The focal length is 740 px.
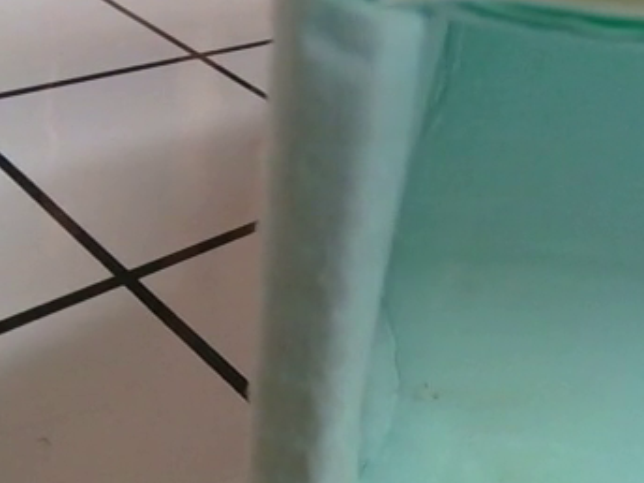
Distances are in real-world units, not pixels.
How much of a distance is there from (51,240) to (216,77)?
11.6cm

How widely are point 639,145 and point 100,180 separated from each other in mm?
172

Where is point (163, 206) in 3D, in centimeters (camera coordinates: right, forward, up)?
(-4.3, 20.2, 0.9)

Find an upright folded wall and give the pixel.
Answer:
[319, 311]

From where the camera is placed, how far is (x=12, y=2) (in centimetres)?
30.4

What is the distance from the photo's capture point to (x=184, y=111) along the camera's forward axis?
251 millimetres

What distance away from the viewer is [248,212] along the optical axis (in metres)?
0.206

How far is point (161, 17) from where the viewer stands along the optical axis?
1.039 ft

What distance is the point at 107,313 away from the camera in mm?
163

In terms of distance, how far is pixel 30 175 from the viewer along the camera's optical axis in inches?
8.00

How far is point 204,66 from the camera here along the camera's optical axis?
0.932 feet

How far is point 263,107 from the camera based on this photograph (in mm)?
262

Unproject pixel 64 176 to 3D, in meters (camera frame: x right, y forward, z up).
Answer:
(-0.072, 0.205, 0.018)

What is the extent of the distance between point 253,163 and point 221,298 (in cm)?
6.6

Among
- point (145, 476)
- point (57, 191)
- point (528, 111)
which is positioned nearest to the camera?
point (528, 111)

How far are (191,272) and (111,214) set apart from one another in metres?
0.031

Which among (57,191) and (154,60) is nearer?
(57,191)
